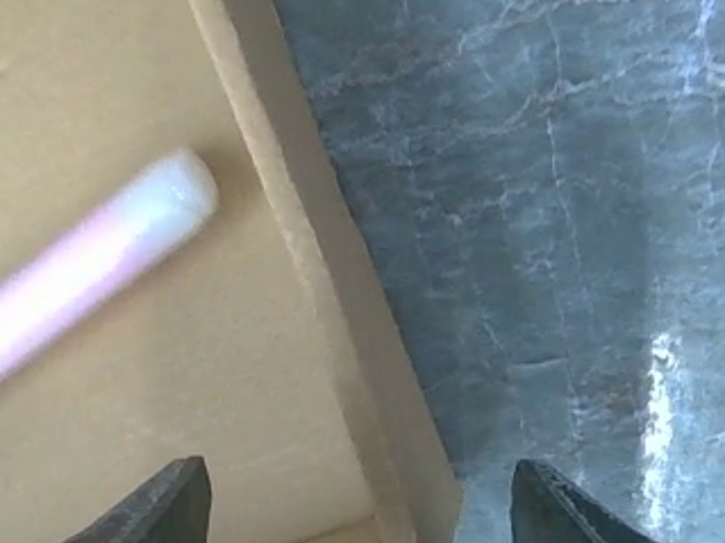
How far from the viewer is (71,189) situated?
207 mm

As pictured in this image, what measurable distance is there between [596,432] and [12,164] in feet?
0.479

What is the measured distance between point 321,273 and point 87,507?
10.3 cm

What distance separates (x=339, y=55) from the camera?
19.5 centimetres

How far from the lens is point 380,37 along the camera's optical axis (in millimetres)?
193

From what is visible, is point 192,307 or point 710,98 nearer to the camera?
point 710,98

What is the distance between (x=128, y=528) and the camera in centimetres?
10.9

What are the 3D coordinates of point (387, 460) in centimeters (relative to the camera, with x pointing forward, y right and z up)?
(14.7, 0.4, -3.2)

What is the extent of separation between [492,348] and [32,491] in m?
0.116

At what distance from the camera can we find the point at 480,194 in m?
0.190

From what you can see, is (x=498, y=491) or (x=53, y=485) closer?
(x=498, y=491)

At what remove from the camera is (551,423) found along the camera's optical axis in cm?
18.8

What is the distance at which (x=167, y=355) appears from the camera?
8.03 inches

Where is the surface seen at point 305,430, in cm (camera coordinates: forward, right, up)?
(19.8, -1.3, -3.6)

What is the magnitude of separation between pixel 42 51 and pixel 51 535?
114 millimetres

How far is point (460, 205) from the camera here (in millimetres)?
191

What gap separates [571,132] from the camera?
18.6 centimetres

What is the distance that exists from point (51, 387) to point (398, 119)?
0.103 meters

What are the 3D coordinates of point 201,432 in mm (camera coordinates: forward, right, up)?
(203, -37, -37)

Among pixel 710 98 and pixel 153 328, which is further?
pixel 153 328
